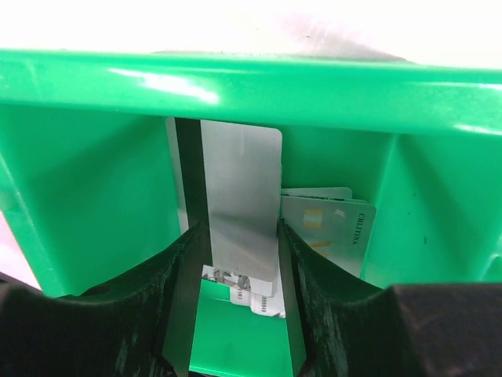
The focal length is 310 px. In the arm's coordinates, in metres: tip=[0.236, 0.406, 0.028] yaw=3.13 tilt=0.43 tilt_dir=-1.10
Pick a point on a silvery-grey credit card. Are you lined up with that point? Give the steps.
Silvery-grey credit card: pixel (335, 227)
Going straight down, the gripper lands at: (243, 224)
Gap right in the picture ~ 0.044 m
Gap up in the picture ~ 0.004 m
Picture right, in the arm's axes = (cos(yaw), sin(yaw)) = (cos(3.13), sin(3.13)) = (-1.000, 0.012)
Picture up, in the arm's axes = (-sin(yaw), cos(yaw)) = (-0.012, -1.000)
Move = gap right * picture right + gap up * picture up = 0.044 * (-1.000, 0.012) + 0.004 * (-0.012, -1.000) = (-0.044, -0.003) m
Target = tip + move = (0.236, 0.406) + (-0.044, -0.003) = (0.192, 0.403) m
Distance to move = sqrt((-0.044)**2 + (-0.003)**2) = 0.044 m
Lined up (within 0.02 m)? 0.044 >= 0.02, so no
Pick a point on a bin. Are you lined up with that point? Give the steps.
Bin: pixel (333, 119)
Going straight down, the gripper lands at: (243, 224)
Gap right in the picture ~ 0.034 m
Gap up in the picture ~ 0.074 m
Picture right, in the arm's axes = (cos(yaw), sin(yaw)) = (cos(3.13), sin(3.13)) = (-1.000, 0.012)
Picture up, in the arm's axes = (-sin(yaw), cos(yaw)) = (-0.012, -1.000)
Move = gap right * picture right + gap up * picture up = 0.034 * (-1.000, 0.012) + 0.074 * (-0.012, -1.000) = (-0.035, -0.074) m
Target = tip + move = (0.236, 0.406) + (-0.035, -0.074) = (0.201, 0.332) m
Distance to move = sqrt((-0.035)**2 + (-0.074)**2) = 0.082 m
Lined up (within 0.02 m)? 0.082 >= 0.02, so no
